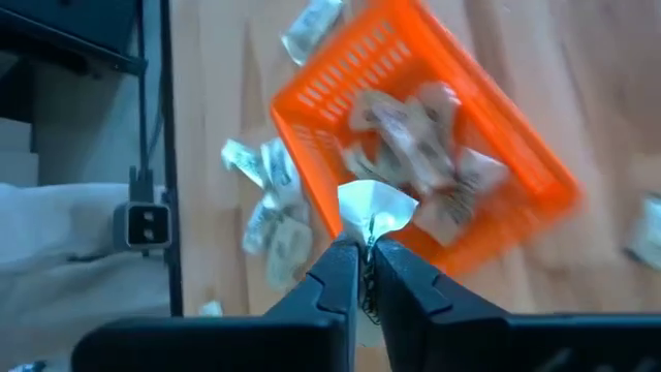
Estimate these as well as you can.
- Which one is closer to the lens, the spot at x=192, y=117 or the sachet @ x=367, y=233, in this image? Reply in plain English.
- Between the spot at x=192, y=117 and the sachet @ x=367, y=233, the one that comes first in depth is the sachet @ x=367, y=233.
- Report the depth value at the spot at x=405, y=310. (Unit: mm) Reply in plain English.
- The spot at x=405, y=310 lies at roughly 71 millimeters from the camera.
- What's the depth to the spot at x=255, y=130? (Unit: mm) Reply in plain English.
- The camera is separated from the spot at x=255, y=130 by 315 millimeters.
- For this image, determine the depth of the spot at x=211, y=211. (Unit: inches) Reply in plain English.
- From the lens, the spot at x=211, y=211 is about 13.2 inches away.
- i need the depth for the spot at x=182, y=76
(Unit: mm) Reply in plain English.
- The spot at x=182, y=76 lies at roughly 386 millimeters from the camera.
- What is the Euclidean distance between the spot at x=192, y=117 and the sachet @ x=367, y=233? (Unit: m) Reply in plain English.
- Taking depth into account, the spot at x=192, y=117 and the sachet @ x=367, y=233 are 0.336 meters apart.
